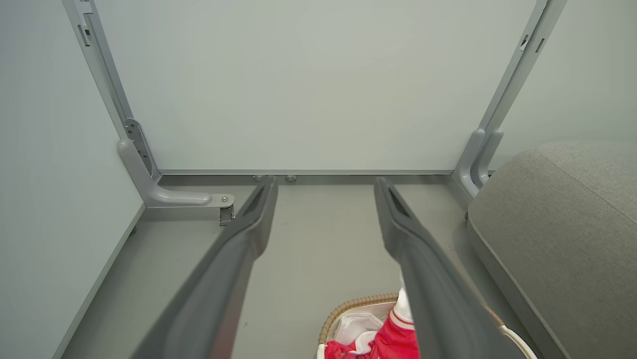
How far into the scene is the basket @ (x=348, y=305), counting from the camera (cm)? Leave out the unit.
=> 35.1
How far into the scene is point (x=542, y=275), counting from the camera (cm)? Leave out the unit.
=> 39.3
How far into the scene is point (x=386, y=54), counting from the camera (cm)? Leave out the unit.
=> 54.6
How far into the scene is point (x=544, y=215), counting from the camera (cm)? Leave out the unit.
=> 39.7
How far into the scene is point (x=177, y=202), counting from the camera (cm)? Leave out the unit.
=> 56.2
